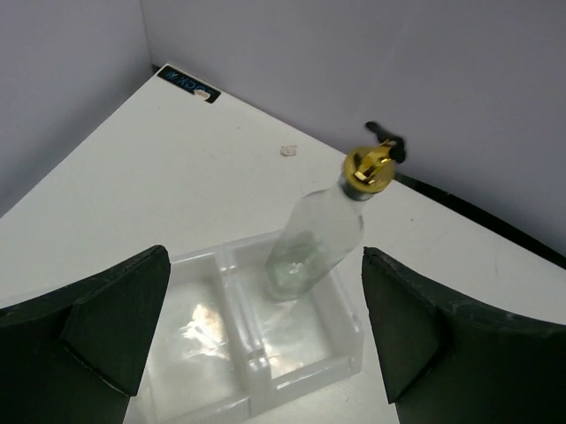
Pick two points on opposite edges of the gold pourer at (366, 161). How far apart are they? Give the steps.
True size ≈ 3.4 cm
Edge pixels: (350, 152), (392, 177)
Apparent size = √((392 - 350)² + (177 - 152)²) = 49 px
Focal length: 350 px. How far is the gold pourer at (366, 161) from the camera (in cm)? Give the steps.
Depth = focal length × true size / apparent size = 350 × 3.4 / 49 = 24.3 cm
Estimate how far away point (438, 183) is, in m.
0.604
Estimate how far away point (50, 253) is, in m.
0.428
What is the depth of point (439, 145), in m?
0.541
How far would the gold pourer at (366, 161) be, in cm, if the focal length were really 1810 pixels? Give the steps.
Depth = focal length × true size / apparent size = 1810 × 3.4 / 49 = 125.6 cm
